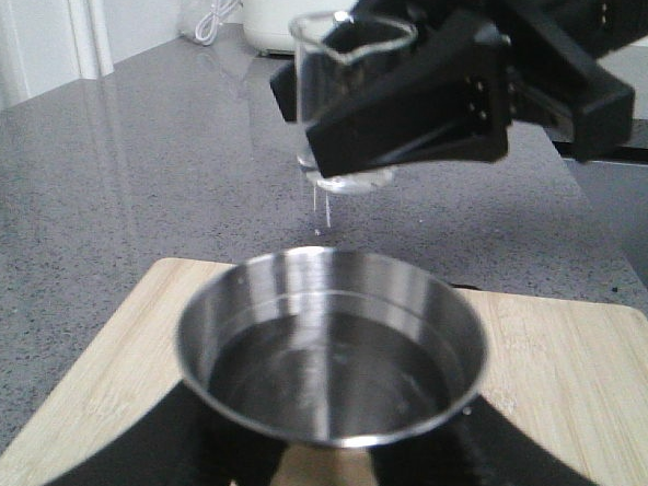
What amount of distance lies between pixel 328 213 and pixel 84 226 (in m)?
0.180

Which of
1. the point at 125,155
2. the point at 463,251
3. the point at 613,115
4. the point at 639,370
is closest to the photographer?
the point at 613,115

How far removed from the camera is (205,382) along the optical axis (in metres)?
0.103

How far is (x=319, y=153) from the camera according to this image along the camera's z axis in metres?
0.203

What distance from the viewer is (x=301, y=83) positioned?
208 millimetres

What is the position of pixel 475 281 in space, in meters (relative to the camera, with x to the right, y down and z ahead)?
(0.099, 0.025, 0.354)

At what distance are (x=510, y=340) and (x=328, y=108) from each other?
0.153 m

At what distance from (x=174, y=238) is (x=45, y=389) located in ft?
0.480

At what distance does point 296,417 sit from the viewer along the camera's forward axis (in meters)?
0.115

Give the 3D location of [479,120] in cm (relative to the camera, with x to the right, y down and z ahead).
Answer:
(5.9, -4.6, 20.3)

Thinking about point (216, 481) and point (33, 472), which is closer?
point (216, 481)

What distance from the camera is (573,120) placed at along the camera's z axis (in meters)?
0.168

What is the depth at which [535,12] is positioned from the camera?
0.183 meters

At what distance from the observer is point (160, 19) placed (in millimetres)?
950

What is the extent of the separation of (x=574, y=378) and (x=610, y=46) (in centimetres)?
14.6

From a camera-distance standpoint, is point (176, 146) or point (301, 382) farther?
point (176, 146)

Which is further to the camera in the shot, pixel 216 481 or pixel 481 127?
pixel 481 127

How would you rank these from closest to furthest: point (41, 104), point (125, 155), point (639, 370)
point (639, 370)
point (125, 155)
point (41, 104)

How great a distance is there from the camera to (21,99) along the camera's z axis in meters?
0.656

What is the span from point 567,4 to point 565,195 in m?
0.308

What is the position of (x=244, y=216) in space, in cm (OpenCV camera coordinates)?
(-6.1, -2.1, 41.6)

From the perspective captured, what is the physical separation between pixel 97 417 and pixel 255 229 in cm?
19.9

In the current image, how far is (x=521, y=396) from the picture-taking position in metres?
0.241
